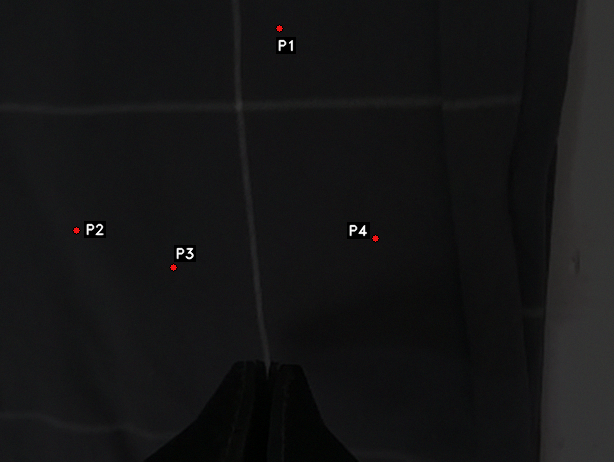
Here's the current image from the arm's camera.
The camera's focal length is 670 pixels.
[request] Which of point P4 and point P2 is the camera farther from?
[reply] point P2
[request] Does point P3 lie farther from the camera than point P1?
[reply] yes
